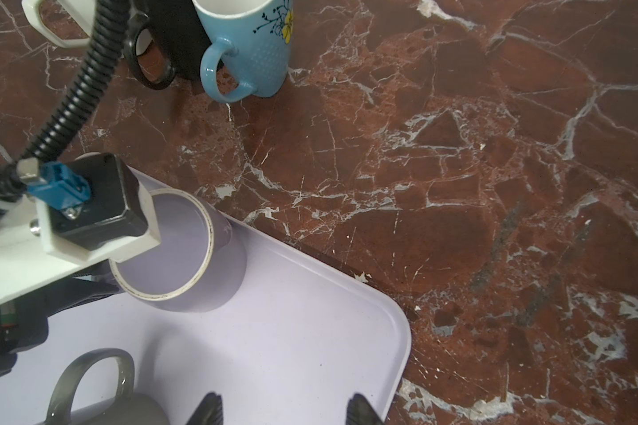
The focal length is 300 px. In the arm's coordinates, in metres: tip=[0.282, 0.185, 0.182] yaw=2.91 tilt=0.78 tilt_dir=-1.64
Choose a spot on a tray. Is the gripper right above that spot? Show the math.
Tray: at (307, 340)
Spot straight below the gripper: (308, 362)
Gap right in the picture: about 0.000 m
Gap up in the picture: about 0.017 m
Picture right, in the arm's axes = (cos(yaw), sin(yaw)) = (cos(2.91), sin(2.91)) = (-0.973, 0.230)
Picture up, in the arm's axes = (-sin(yaw), cos(yaw)) = (-0.230, -0.973)
Move = gap right * picture right + gap up * picture up = 0.000 * (-0.973, 0.230) + 0.017 * (-0.230, -0.973) = (-0.004, -0.017) m
New position = tip + move = (0.282, 0.185) + (-0.004, -0.017) = (0.278, 0.168) m
Distance to move = sqrt((-0.004)^2 + (-0.017)^2) = 0.017 m
Lined up (within 0.02 m)? 0.017 < 0.02, so yes
